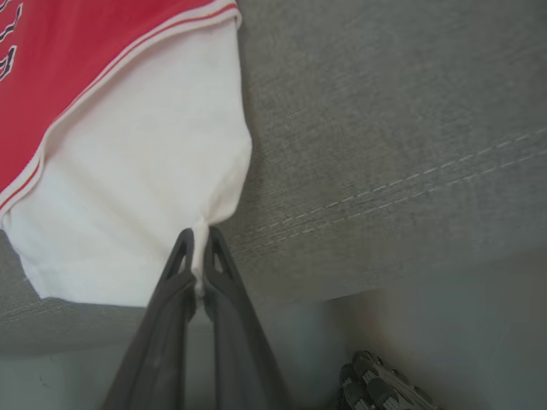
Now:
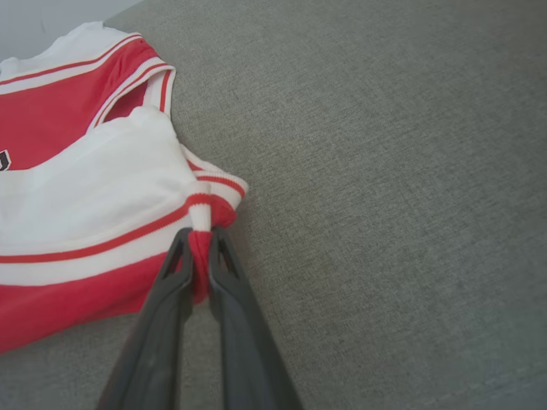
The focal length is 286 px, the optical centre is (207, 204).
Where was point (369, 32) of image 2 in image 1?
out of view
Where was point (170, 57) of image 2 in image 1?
out of view
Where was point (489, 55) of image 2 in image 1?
out of view
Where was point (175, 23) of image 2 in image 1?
out of view
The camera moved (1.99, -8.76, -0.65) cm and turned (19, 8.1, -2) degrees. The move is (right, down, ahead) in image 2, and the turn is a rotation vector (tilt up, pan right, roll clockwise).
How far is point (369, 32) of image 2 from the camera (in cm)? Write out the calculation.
Same point in image 1: out of view, so can't triangulate
Depth ≈ 17.3 cm
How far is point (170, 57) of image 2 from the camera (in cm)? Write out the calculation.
Same point in image 1: out of view, so can't triangulate
Depth ≈ 21.7 cm
